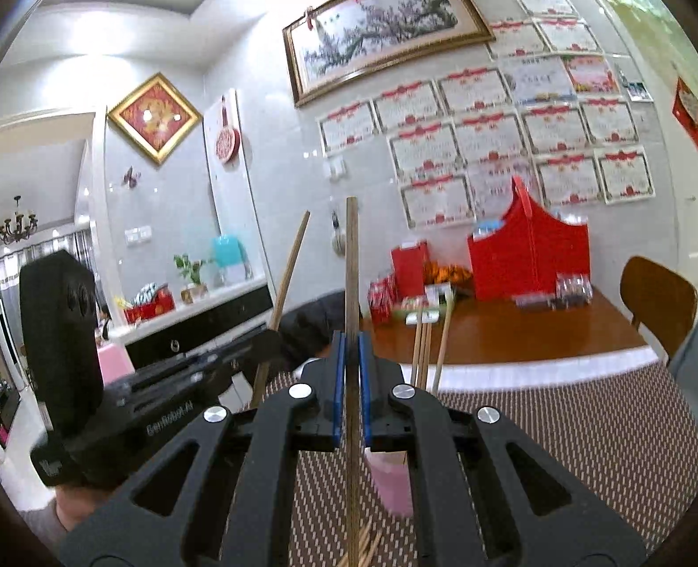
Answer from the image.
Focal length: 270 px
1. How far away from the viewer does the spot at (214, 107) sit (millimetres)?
1321
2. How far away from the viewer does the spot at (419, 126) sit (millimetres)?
906
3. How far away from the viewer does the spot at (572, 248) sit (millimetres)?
608
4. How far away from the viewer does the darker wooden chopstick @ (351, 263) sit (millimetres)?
140
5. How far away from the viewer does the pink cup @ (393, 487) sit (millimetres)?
213
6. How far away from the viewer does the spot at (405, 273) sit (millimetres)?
964
